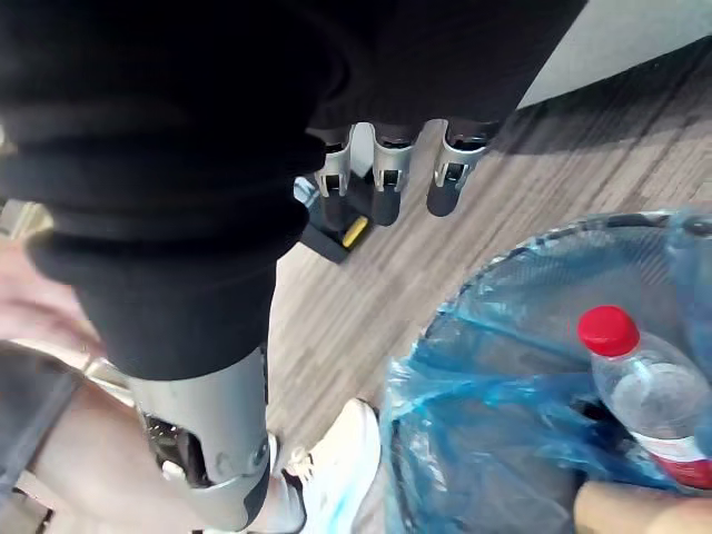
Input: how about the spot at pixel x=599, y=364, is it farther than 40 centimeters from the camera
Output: no
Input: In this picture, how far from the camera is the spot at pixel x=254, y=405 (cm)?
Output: Close to 13.0 centimeters.
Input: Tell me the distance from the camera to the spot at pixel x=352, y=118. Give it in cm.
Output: Roughly 8.4 centimeters.
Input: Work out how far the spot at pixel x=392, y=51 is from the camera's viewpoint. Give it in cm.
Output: The camera is 6.3 centimeters from the spot at pixel x=392, y=51.
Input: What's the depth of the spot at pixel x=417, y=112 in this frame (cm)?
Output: That's 8.6 centimeters.
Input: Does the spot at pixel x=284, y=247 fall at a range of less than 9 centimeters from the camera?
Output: yes
